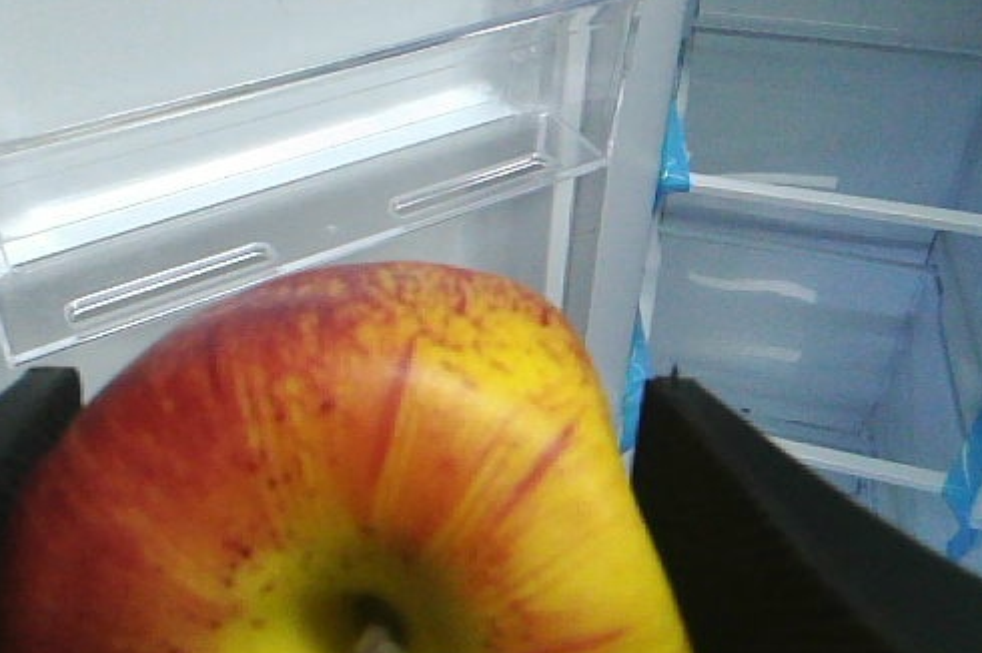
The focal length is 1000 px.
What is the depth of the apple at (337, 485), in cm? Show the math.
Real size: about 5.5 cm
Edge pixels: (33, 485), (630, 485)
Apparent size = 630 - 33 = 597 px
Depth = focal length * real size / apparent size = 1000 * 5.5 / 597 = 9.2 cm
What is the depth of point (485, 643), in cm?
8.5
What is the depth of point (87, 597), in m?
0.085
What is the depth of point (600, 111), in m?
0.421
